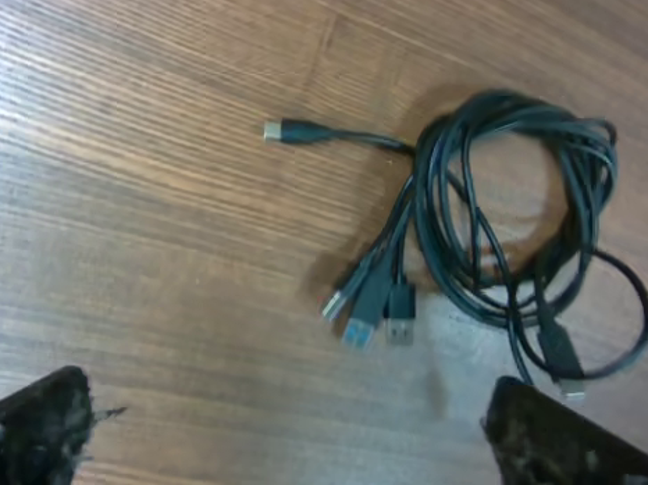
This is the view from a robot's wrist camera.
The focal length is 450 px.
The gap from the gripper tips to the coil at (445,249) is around 5.3 inches.
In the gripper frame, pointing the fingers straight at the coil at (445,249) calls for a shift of 2.7 inches right and 0.9 inches down.
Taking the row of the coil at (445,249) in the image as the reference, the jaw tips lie below it.
